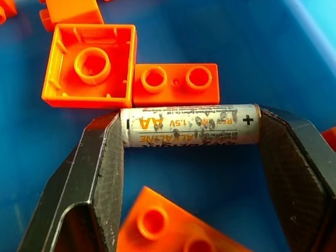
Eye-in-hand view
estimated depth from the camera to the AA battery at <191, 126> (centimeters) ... 9.5
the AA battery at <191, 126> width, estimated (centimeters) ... 1.3
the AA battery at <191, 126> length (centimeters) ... 4.7
